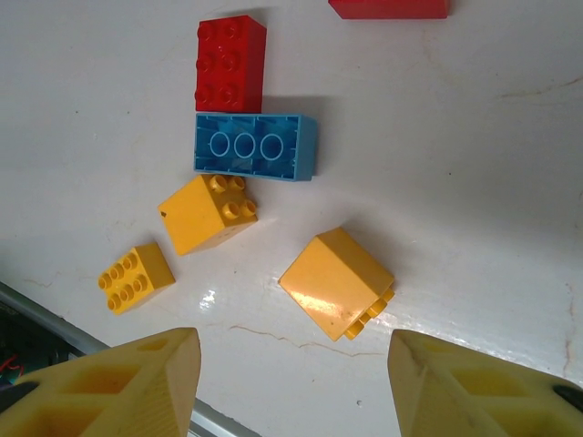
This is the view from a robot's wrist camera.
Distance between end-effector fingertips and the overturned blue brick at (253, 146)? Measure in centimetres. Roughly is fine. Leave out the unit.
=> 12
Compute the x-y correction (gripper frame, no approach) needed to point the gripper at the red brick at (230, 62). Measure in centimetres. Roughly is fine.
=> left 3 / up 6
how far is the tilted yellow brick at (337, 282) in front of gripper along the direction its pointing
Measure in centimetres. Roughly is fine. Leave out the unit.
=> 6
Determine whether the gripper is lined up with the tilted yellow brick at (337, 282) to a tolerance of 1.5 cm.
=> no
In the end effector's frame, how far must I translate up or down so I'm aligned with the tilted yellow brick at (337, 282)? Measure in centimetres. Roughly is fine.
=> down 2
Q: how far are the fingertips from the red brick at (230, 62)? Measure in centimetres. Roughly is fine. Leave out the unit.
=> 15
